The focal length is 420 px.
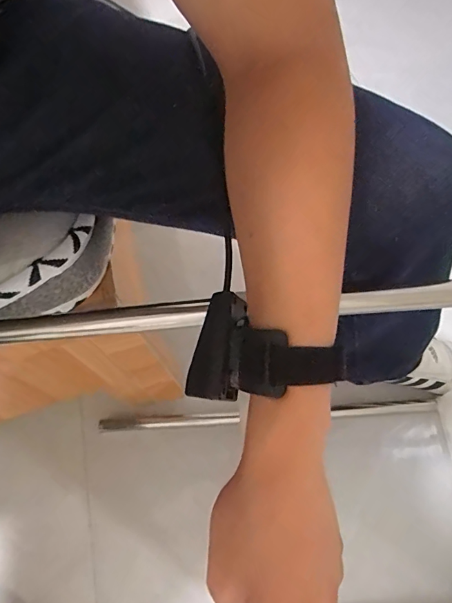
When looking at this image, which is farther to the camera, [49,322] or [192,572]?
[192,572]

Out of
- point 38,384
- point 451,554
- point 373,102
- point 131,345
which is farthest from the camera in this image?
point 451,554

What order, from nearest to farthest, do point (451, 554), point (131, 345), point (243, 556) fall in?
1. point (243, 556)
2. point (131, 345)
3. point (451, 554)

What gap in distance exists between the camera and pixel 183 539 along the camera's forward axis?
632 mm

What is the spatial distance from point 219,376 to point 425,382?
49.0cm

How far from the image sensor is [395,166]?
1.024 feet

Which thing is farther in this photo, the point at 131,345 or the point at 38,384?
the point at 38,384

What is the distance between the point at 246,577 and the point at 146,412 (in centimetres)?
50.6

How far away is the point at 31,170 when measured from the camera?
0.366m

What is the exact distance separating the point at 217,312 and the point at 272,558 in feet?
0.454

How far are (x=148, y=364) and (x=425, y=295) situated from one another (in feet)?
1.146

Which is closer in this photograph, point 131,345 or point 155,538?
point 131,345

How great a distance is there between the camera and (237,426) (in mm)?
673

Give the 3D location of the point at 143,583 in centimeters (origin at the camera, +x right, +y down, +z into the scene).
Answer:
(-11.1, 38.4, 61.7)

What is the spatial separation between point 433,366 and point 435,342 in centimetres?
5.9

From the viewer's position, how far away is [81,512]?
26.93 inches

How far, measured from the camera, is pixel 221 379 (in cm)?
26.9

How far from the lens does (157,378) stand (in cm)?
57.9

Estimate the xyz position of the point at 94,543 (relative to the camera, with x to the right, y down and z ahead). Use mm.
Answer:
(-189, 349, 656)

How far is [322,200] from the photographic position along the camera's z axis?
22.4 cm

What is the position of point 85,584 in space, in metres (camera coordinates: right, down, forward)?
(-0.193, 0.391, 0.633)

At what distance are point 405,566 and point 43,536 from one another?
53.3 cm

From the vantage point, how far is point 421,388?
662mm
